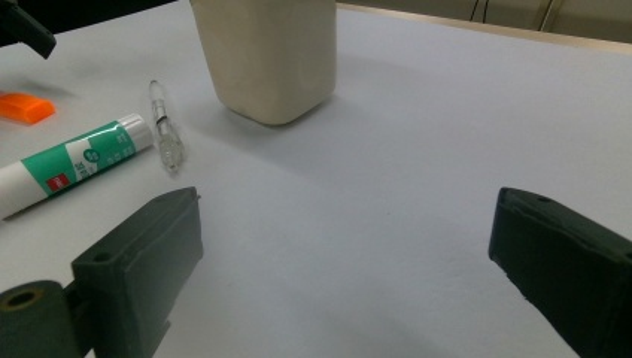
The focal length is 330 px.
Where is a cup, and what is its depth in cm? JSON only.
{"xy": [270, 55], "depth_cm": 20.1}
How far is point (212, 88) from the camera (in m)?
0.30
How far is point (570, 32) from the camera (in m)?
1.17
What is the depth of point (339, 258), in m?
0.16
